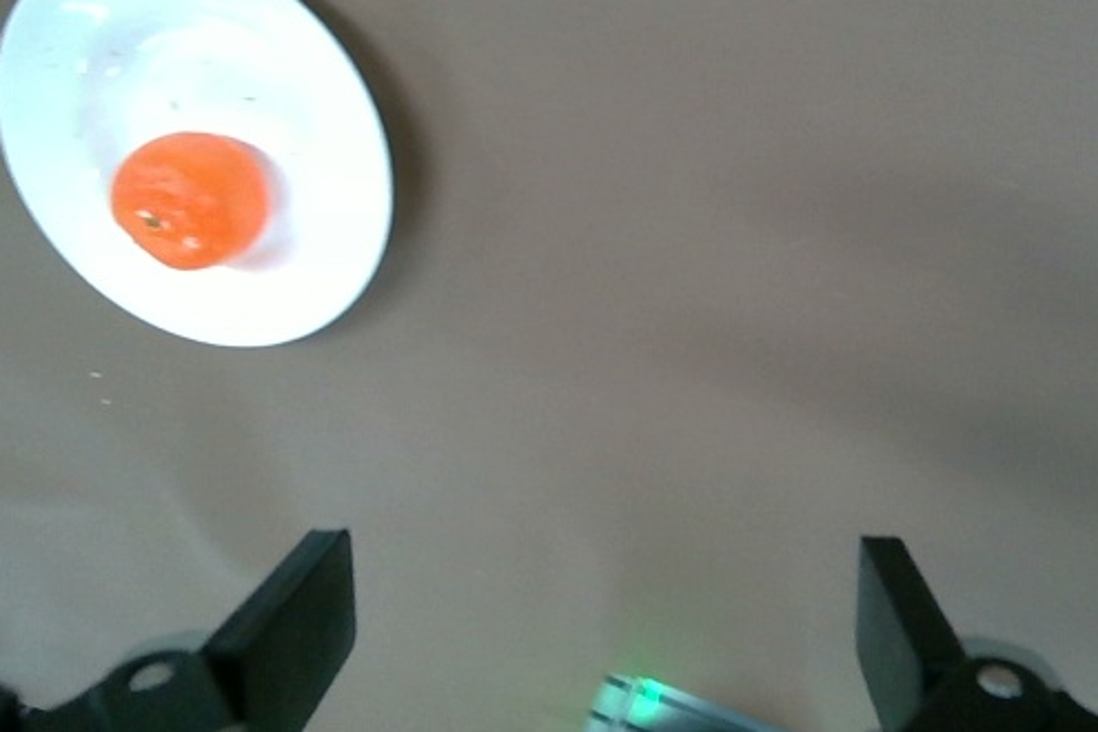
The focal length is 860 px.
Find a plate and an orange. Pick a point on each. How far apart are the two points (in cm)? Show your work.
Plate: pixel (87, 65), depth ≈ 46.6 cm
Orange: pixel (189, 198), depth ≈ 44.2 cm
Difference across the image ≈ 10.2 cm
Depth difference = 46.6 − 44.2 = 2.4 cm
Straight-line distance = √(difference across the image² + depth difference²) = √(10.2² + 2.4²) = 10.5 cm
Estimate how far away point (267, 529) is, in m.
0.599
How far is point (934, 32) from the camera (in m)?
0.412
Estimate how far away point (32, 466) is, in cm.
61.1
